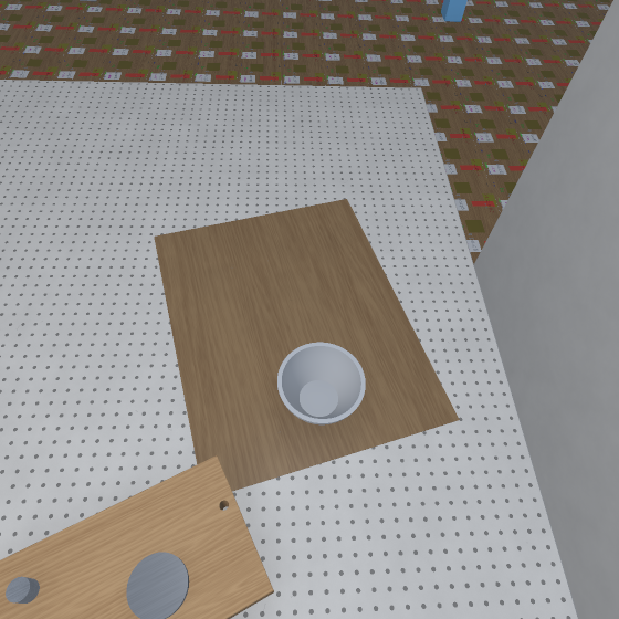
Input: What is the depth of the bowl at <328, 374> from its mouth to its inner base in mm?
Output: 45
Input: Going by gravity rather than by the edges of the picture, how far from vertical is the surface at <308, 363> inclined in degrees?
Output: 24
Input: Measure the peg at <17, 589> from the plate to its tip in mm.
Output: 18
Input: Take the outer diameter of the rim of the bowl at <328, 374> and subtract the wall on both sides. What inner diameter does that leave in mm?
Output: 83
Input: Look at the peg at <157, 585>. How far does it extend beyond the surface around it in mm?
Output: 6
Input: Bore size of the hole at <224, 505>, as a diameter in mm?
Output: 9
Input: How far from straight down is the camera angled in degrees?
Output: 34
